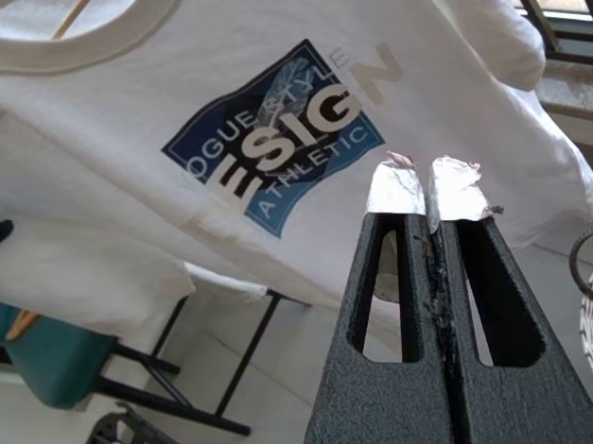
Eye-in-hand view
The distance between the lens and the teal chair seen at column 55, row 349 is 1.30 meters.
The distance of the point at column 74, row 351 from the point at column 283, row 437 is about 0.59 meters.
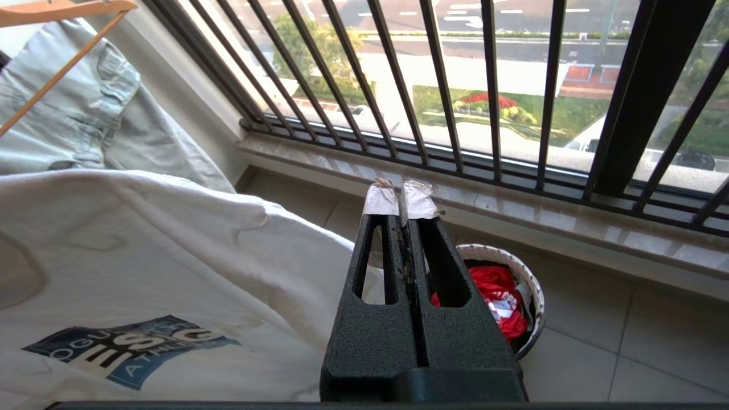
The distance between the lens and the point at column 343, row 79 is 1.27 meters.
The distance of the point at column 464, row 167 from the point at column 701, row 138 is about 0.59 meters.
